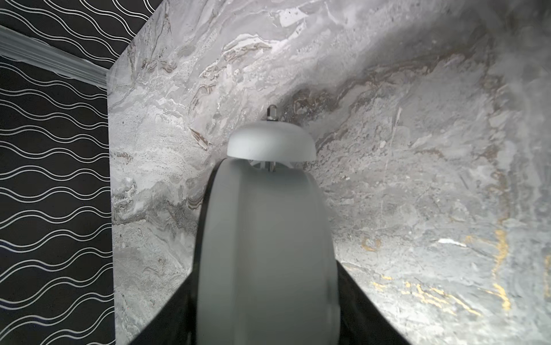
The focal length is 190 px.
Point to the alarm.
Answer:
[265,214]

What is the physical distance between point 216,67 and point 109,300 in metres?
0.484

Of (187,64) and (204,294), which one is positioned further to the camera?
(187,64)

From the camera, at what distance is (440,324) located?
0.135m

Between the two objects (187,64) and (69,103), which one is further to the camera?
(69,103)

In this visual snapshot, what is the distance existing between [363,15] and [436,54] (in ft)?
0.242

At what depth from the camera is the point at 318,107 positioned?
196 mm

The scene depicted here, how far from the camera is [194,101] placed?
296mm

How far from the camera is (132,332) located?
32.2 cm

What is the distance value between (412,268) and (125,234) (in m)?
0.444

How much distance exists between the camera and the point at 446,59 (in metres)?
0.148

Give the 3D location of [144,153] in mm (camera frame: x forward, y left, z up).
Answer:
(355, 233, 16)

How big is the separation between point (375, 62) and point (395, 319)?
199mm

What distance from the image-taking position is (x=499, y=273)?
0.406 feet

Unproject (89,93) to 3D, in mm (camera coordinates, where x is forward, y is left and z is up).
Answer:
(448, 426, 152)

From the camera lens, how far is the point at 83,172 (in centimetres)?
40.9

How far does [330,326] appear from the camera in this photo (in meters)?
0.061
